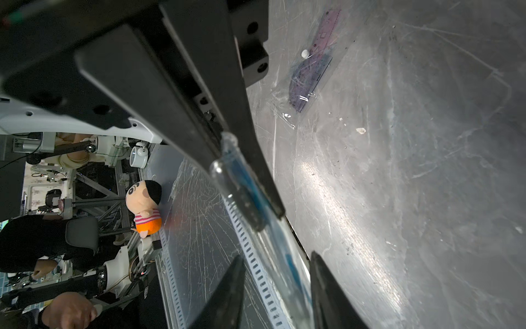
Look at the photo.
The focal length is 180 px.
(1) Is the arm lined up on the purple pouch near <308, 77>, give or take 4 centimetres? Yes or no?
Solution: No.
(2) What distance is the purple pouch near <308, 77> from the camera at? Report lengths in centimeters. A rough figure will do.
Solution: Approx. 33 centimetres.
